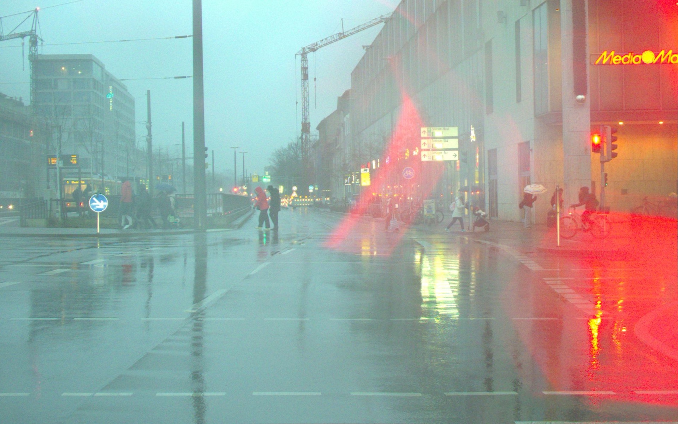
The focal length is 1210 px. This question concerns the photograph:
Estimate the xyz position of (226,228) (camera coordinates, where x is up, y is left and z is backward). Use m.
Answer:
(-0.79, 4.23, -46.66)

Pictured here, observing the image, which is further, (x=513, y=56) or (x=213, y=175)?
(x=513, y=56)

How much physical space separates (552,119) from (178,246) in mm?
16936

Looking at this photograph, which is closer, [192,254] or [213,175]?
[192,254]

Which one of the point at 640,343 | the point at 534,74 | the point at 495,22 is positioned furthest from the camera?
the point at 495,22

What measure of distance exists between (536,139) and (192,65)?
1870 centimetres

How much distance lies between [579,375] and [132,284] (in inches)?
683

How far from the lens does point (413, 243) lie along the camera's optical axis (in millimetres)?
57619

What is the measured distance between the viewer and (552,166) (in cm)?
5150

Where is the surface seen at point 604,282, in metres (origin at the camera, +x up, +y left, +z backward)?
(-2.81, -10.06, -45.56)

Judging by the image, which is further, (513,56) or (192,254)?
(513,56)

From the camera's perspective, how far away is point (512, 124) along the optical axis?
58.5 m

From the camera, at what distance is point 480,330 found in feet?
188

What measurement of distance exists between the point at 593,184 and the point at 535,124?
11689 millimetres

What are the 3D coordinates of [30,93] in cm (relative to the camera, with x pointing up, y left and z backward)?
(369, 999, -3944)

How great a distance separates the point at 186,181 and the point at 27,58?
254 inches

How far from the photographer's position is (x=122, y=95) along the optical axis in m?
40.0

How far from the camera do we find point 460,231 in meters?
48.1

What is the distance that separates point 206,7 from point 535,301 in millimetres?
21309

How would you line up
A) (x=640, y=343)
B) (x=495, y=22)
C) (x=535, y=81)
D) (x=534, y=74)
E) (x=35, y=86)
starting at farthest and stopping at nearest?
1. (x=495, y=22)
2. (x=534, y=74)
3. (x=535, y=81)
4. (x=35, y=86)
5. (x=640, y=343)

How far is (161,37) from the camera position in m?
40.0

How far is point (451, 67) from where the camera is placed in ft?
187

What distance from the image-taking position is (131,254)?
132ft
